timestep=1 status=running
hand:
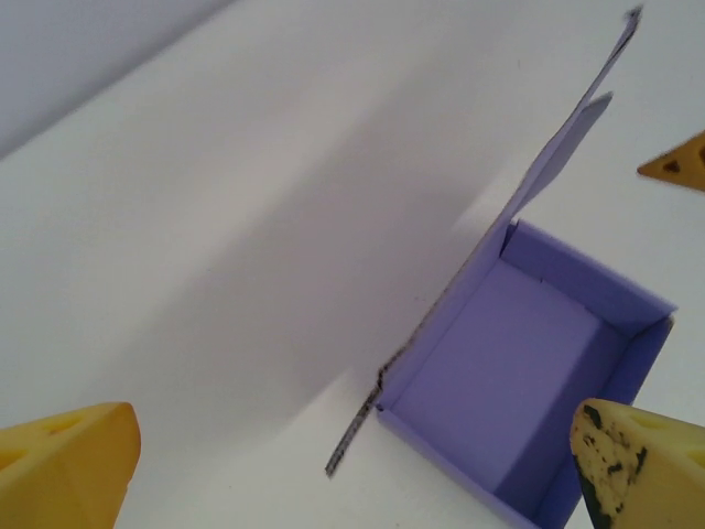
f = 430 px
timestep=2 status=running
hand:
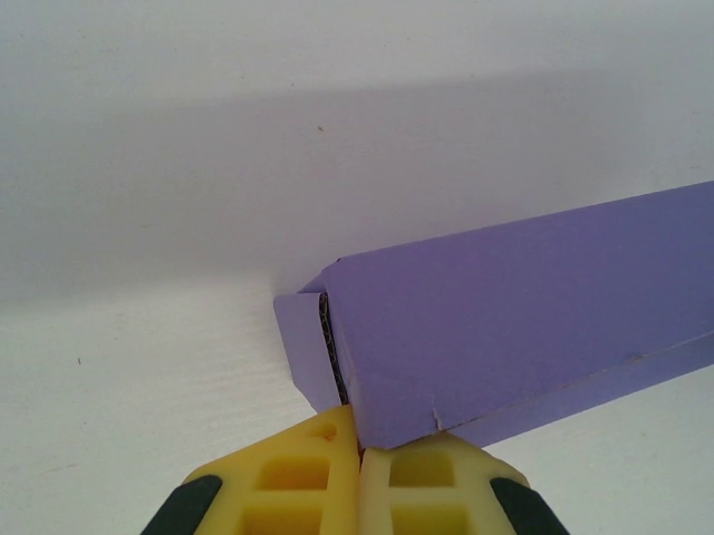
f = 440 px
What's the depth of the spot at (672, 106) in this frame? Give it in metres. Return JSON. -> {"value_m": 0.252}
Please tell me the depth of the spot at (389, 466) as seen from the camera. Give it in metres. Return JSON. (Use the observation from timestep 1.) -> {"value_m": 0.257}
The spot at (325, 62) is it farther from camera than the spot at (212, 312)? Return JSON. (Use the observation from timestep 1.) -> {"value": true}
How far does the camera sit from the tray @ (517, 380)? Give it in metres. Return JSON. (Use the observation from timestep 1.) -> {"value_m": 0.273}
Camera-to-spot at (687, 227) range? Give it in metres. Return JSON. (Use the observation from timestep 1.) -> {"value_m": 0.310}
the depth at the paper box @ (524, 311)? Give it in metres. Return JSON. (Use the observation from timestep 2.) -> {"value_m": 0.087}
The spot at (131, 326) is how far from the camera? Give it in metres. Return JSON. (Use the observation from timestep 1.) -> {"value_m": 0.301}
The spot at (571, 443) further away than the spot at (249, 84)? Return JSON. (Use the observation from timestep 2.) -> {"value": true}
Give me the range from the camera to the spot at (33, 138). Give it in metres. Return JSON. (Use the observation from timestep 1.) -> {"value_m": 0.379}
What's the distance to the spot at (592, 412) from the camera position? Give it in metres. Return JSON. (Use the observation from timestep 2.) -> {"value_m": 0.227}
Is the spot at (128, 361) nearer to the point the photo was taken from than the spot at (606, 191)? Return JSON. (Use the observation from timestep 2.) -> {"value": true}
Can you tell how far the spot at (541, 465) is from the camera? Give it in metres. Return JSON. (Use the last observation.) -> {"value_m": 0.218}
